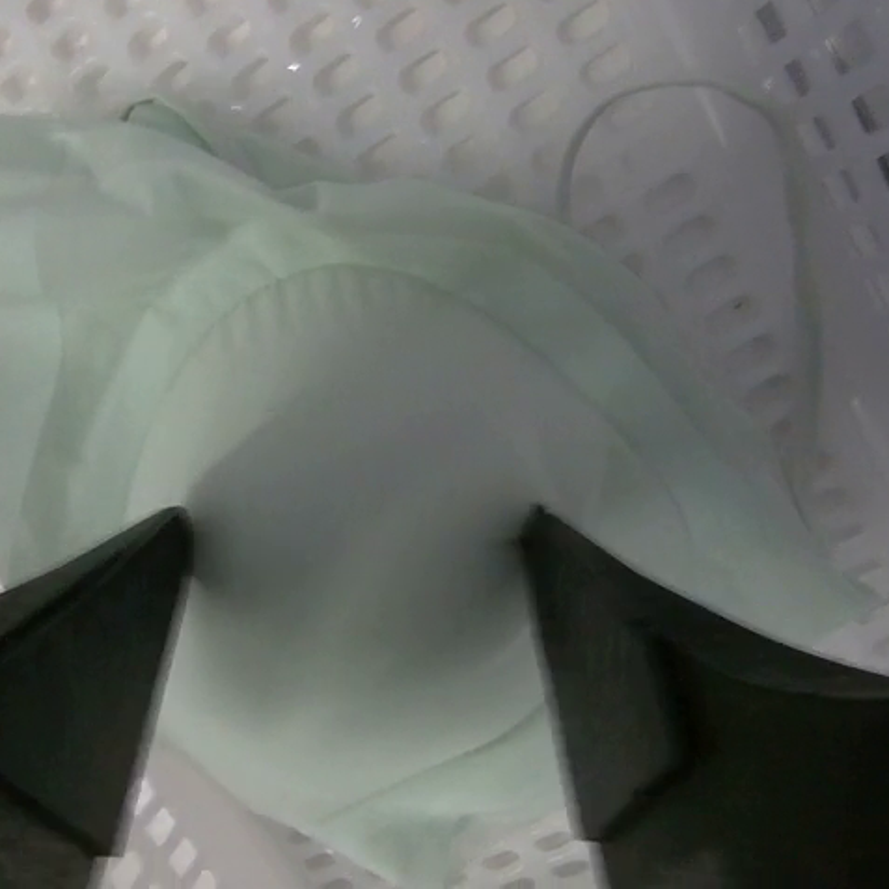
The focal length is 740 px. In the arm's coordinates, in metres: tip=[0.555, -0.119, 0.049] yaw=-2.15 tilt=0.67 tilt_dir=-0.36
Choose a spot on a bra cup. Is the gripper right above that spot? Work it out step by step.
Bra cup: at (328, 423)
Going straight down, the gripper lands at: (354, 528)
Gap right in the image ≈ -0.002 m
Gap up in the image ≈ 0.024 m
Image right, in the arm's axes = (cos(yaw), sin(yaw)) = (cos(-2.15), sin(-2.15)) = (-0.547, -0.837)
Image up, in the arm's axes = (-sin(yaw), cos(yaw)) = (0.837, -0.547)
Move = gap right · image right + gap up · image up = -0.002 · (-0.547, -0.837) + 0.024 · (0.837, -0.547) = (0.021, -0.011) m
Goal = tip + move = (0.555, -0.119) + (0.021, -0.011) = (0.576, -0.130) m
Length of the move = √(0.021² + (-0.011)²) = 0.024 m
Lined up (within 0.02 m)? 0.024 ≥ 0.02, so no
